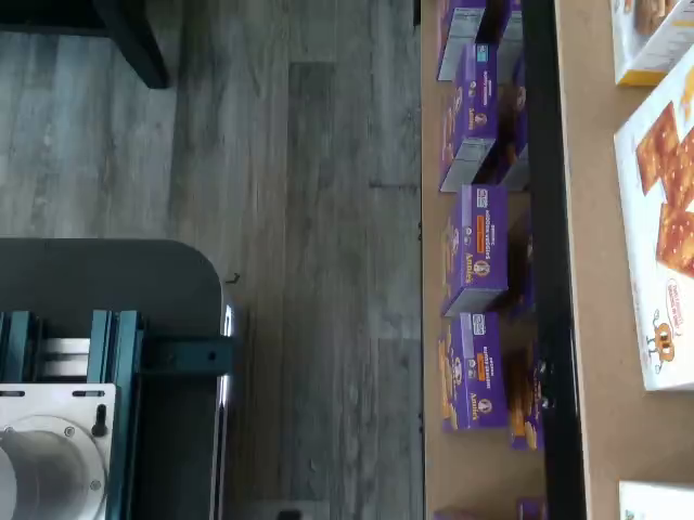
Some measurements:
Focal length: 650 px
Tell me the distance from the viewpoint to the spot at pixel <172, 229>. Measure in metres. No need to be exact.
0.96
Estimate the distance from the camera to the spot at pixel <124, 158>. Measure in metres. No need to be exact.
0.99
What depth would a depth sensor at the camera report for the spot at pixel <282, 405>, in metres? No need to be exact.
0.90
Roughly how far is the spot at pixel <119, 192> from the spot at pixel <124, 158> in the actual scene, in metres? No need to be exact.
0.05
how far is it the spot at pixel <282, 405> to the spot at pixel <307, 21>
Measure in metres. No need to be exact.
0.59
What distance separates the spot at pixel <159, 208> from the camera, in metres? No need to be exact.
0.97
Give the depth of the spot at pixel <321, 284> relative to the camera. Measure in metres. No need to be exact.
0.94
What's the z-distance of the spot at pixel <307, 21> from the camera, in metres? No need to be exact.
1.03
